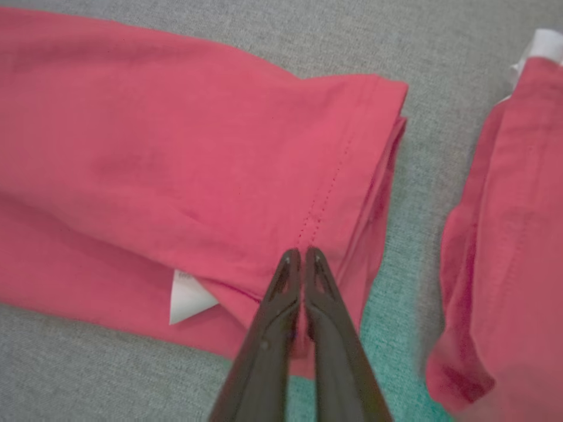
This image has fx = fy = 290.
Prompt: Is the point at x=380, y=112 nearer to the camera than the point at x=458, y=23, or the other way round? Use a full sentence.
Response: In this photo, of the point at x=458, y=23 and the point at x=380, y=112, the one closer to the camera is the point at x=380, y=112.

Prompt: From where the camera stands, is the point at x=197, y=279 or the point at x=402, y=78 closer? Use a full sentence.
Response: Comparing the point at x=197, y=279 with the point at x=402, y=78, the nearer to the camera is the point at x=197, y=279.

Prompt: Estimate depth: the point at x=16, y=262. Use a full sentence.
Response: From the viewpoint of this photo, the point at x=16, y=262 is 12.5 centimetres away.

